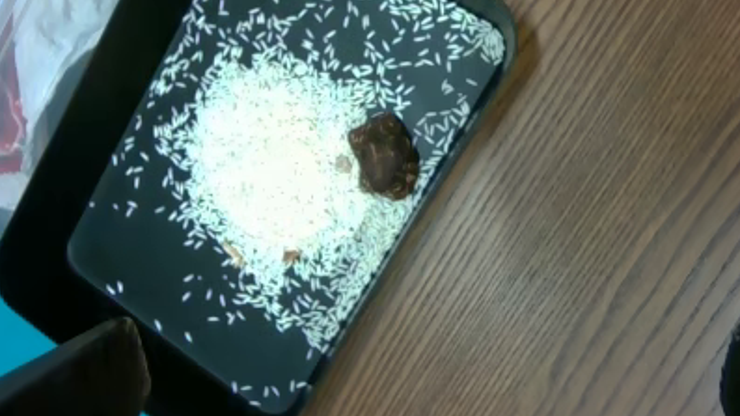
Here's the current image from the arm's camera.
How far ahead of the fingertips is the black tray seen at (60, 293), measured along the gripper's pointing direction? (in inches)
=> Still 8.0 in.
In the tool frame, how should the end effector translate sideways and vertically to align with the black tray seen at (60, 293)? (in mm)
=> It's 215 mm to the left and 158 mm down.
